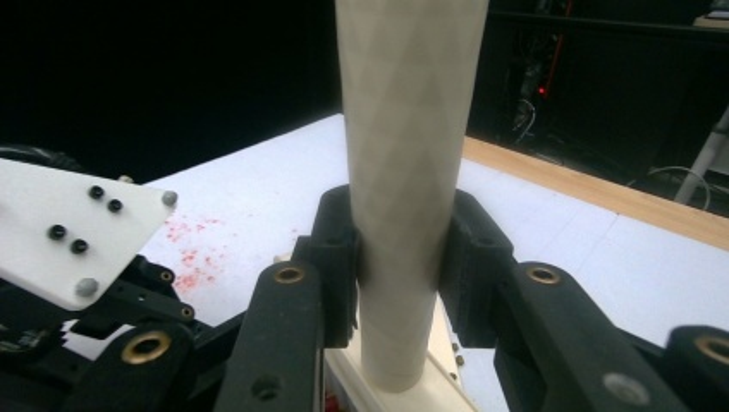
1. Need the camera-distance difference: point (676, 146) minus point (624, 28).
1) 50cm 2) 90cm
1
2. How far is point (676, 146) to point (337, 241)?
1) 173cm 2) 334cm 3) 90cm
1
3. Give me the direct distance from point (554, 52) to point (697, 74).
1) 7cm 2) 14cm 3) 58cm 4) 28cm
3
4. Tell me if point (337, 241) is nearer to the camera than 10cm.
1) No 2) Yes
2
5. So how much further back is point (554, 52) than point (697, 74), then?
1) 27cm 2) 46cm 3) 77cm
2
